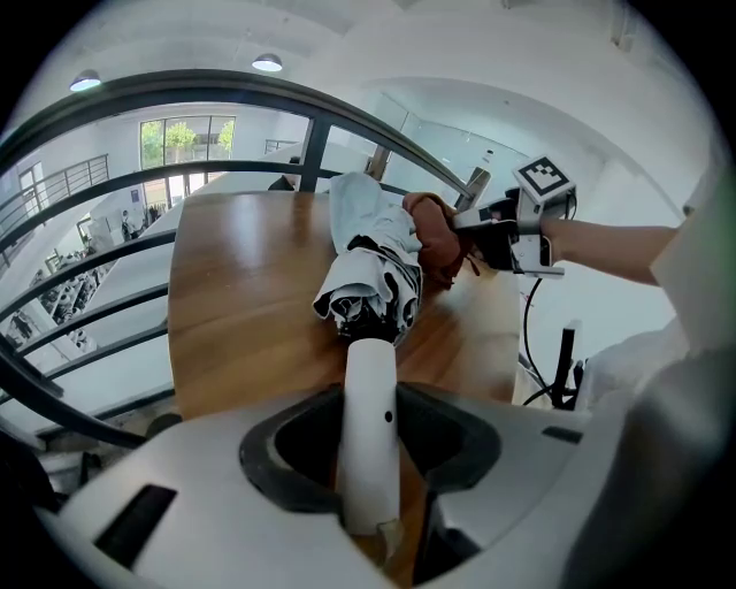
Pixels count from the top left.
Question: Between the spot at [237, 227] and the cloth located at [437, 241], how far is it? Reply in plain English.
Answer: Straight line: 29.7 centimetres.

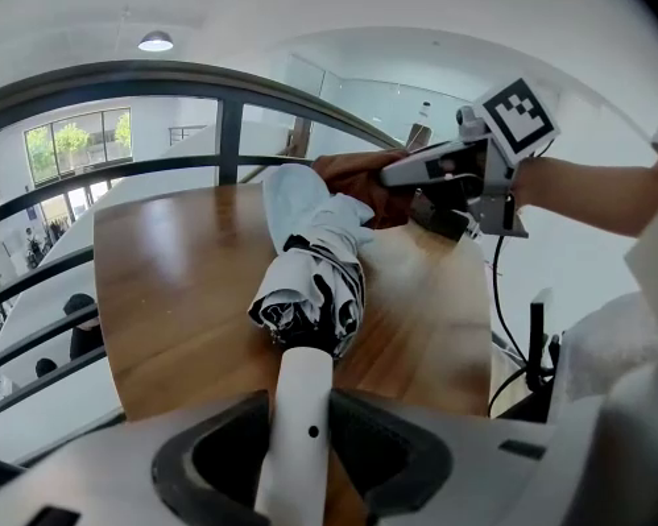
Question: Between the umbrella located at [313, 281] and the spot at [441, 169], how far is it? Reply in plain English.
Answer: Straight line: 18.3 centimetres.

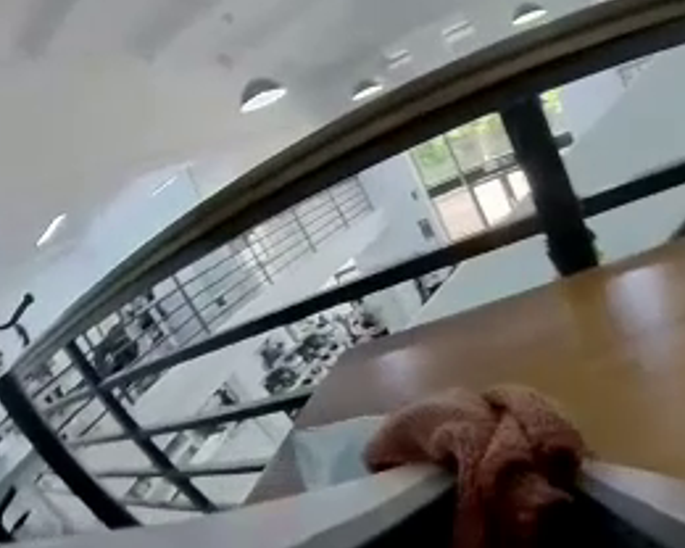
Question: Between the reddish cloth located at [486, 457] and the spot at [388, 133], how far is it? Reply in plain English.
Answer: Straight line: 47.1 centimetres.

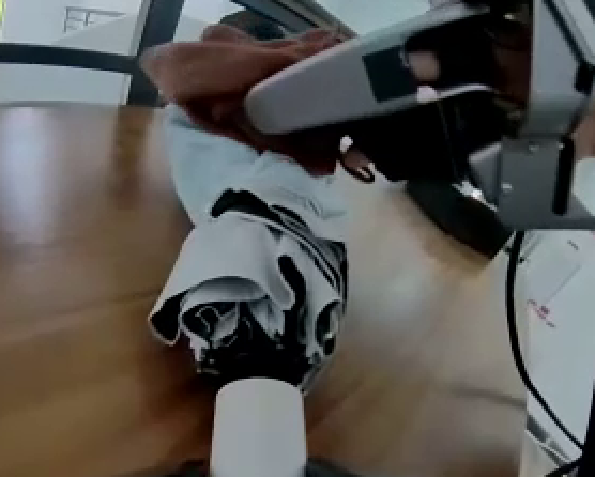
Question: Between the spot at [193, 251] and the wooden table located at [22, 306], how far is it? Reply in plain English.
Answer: Straight line: 9.0 centimetres.

